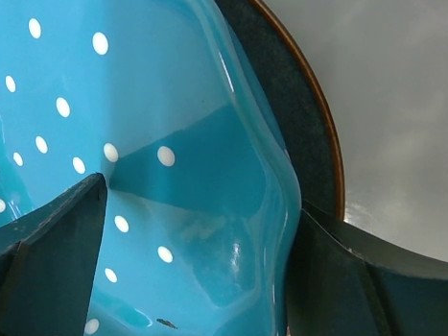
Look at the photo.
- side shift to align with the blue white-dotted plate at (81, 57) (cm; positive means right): -3.8
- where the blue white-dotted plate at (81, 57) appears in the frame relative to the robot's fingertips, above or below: above
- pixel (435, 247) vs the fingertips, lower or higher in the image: lower
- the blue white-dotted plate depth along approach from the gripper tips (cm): 3.4
